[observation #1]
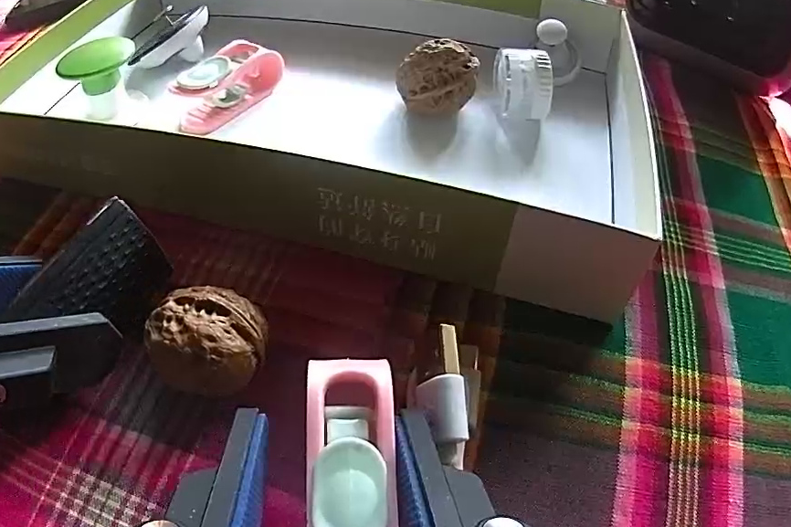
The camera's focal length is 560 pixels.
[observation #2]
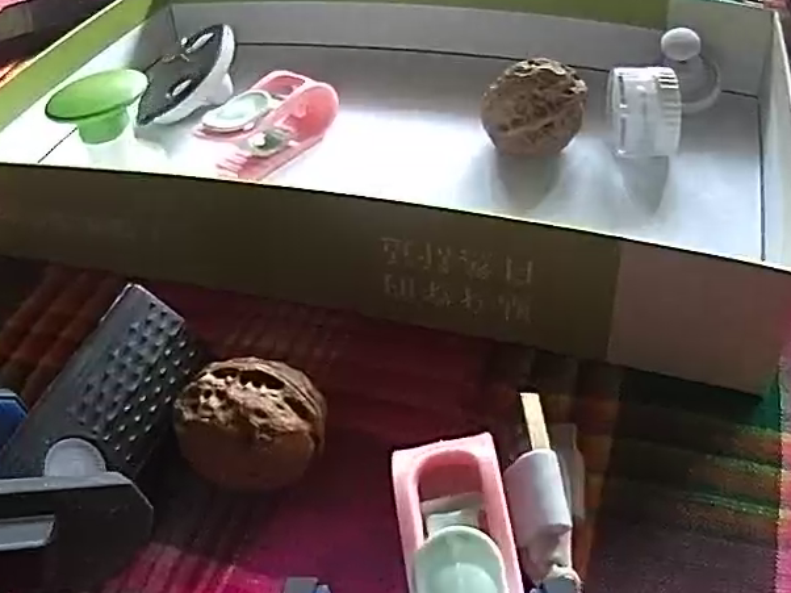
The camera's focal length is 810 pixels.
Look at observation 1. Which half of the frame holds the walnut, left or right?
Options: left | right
left
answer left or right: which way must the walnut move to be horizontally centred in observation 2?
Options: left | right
right
